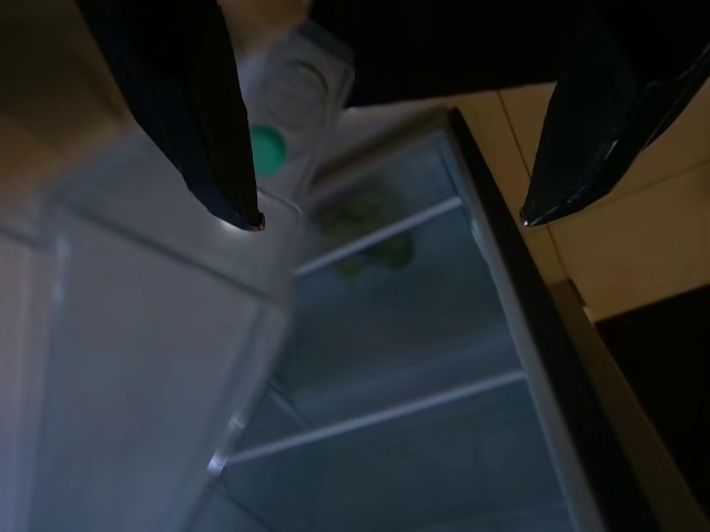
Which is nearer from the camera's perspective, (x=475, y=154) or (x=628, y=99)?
(x=628, y=99)

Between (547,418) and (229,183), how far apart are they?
28.7 cm

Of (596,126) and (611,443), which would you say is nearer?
(596,126)

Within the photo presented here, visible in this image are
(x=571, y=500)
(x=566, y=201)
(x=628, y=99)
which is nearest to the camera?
(x=628, y=99)

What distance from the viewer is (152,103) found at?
6.7cm

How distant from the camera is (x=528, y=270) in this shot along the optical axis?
403 mm

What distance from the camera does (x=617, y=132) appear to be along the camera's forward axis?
0.073 meters

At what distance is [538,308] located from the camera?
365 mm

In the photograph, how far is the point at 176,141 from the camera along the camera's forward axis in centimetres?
7.4

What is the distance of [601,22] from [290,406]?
65.9cm

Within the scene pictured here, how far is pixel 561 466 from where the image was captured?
0.271 m

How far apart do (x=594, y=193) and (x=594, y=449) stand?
0.773 feet

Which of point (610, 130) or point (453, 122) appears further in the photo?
point (453, 122)

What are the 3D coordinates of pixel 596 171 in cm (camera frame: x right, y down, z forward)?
(4.5, -1.9, 8.1)

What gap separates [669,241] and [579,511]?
0.882 m

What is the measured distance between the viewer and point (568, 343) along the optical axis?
1.082ft

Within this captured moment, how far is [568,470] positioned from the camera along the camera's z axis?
0.266m

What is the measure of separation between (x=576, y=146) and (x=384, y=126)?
74.8 centimetres

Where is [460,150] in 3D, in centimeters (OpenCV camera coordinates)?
(15.5, -18.4, 64.6)

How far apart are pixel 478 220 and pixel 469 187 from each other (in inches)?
3.03

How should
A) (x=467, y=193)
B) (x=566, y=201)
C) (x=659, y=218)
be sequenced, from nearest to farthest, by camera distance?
(x=566, y=201), (x=467, y=193), (x=659, y=218)

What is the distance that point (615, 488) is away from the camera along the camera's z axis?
0.799 feet

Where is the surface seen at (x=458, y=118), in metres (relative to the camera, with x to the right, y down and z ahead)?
(0.174, -0.265, 0.741)
